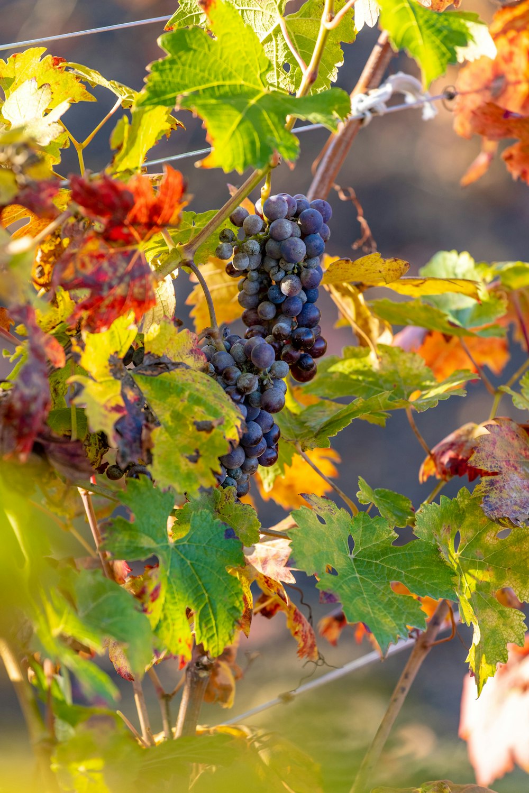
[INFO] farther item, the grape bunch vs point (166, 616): The grape bunch
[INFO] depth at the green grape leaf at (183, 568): 544 millimetres
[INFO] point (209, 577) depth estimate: 547 millimetres
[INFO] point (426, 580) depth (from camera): 590 millimetres
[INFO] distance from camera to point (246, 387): 565 millimetres
